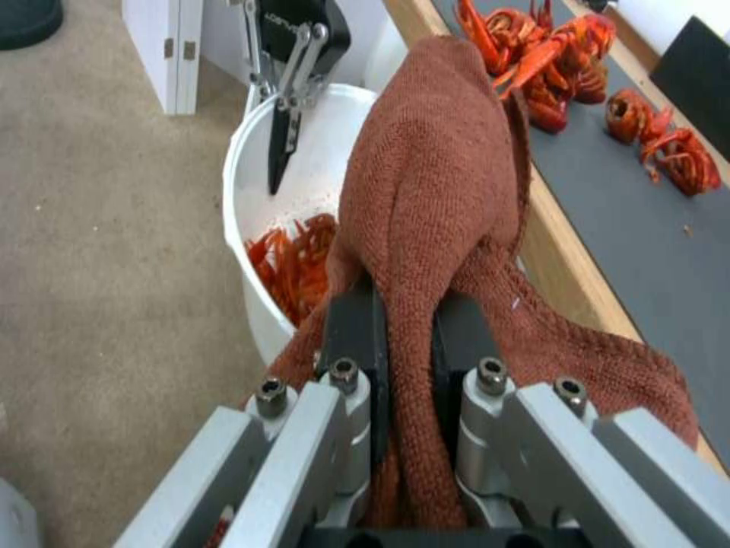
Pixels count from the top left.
### What distance separates the rust-red towel located at x=433, y=191 from the camera? Round it.
0.12 m.

### the depth at the surface at x=696, y=304? Round it.
0.23 m.

### Looking at this photo, what's the depth of the surface at x=40, y=74? Round it.
1.08 m.

### Tell me the distance from the camera to the surface at x=271, y=259. Round it.
0.31 m.

### How far back from the lens is the surface at x=34, y=477? Round it.
0.65 m.

### Could you estimate how far the surface at x=299, y=50 is from the camera? Round it.
0.25 m.

### Quick check: how far is the surface at x=299, y=50 from the rust-red towel located at x=433, y=191? Round it.
0.18 m.

